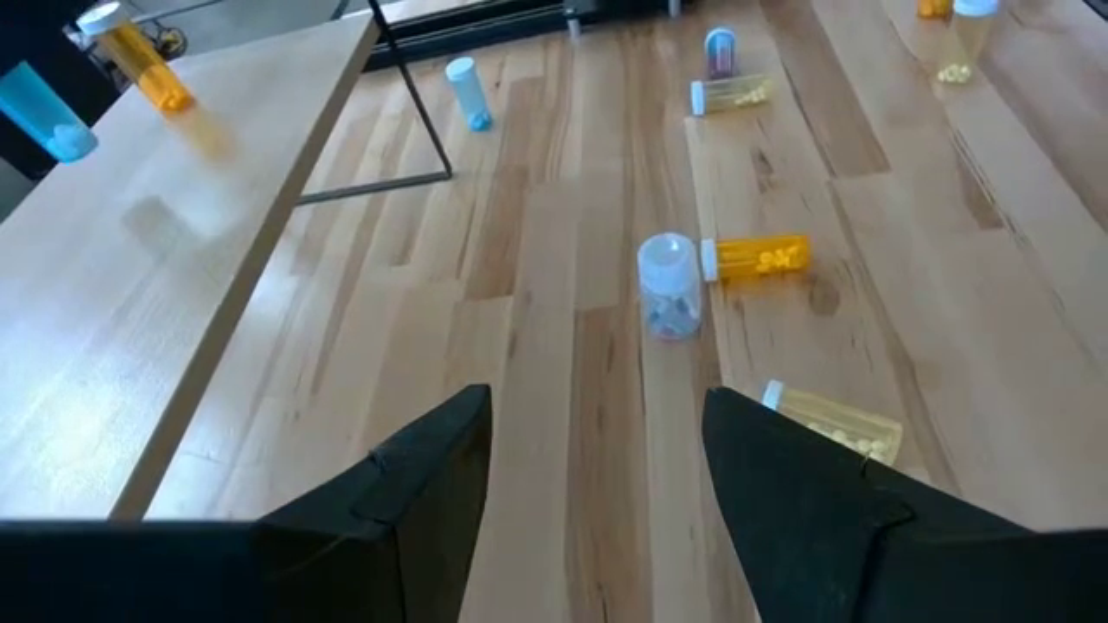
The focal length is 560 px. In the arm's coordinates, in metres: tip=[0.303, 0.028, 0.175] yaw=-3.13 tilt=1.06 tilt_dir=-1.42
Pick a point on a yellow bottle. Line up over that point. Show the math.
Yellow bottle: at (125, 54)
Spot straight below the gripper: (685, 621)
Offset right in the image ~ -0.267 m
Offset up in the image ~ 0.271 m
Image right, in the arm's axes = (cos(yaw), sin(yaw)) = (cos(-3.13), sin(-3.13)) = (-1.000, -0.012)
Image up, in the arm's axes = (-sin(yaw), cos(yaw)) = (0.012, -1.000)
Move = offset right * image right + offset up * image up = -0.267 * (-1.000, -0.012) + 0.271 * (0.012, -1.000) = (0.270, -0.268) m
New position = tip + move = (0.303, 0.028) + (0.270, -0.268) = (0.573, -0.240) m
Length of the move = sqrt(0.270**2 + (-0.268)**2) = 0.380 m
Lined up before moving (within 0.02 m)? 0.380 >= 0.02, so no
